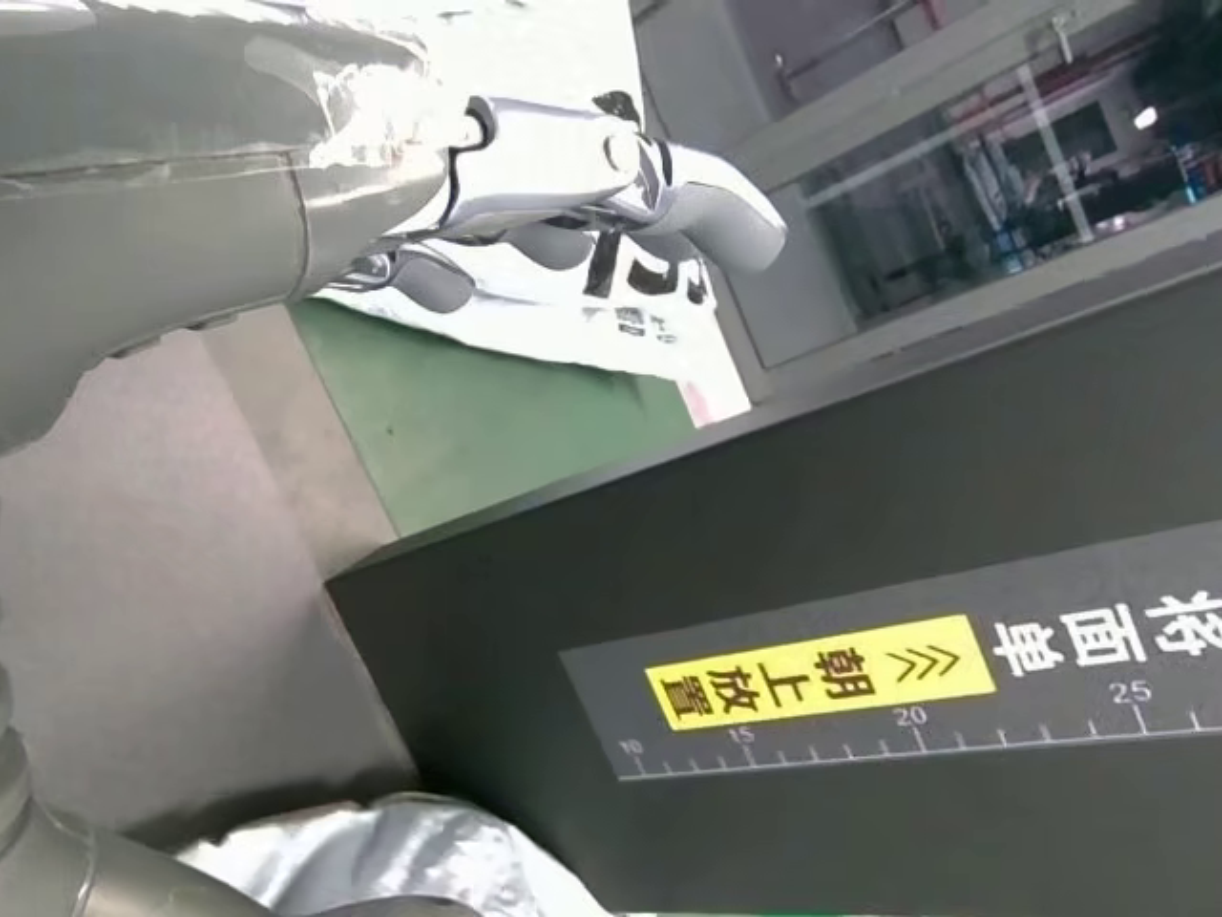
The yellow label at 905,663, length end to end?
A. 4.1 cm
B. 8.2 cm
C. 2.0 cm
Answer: B
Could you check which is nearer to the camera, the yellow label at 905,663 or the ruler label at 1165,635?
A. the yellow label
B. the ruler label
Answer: B
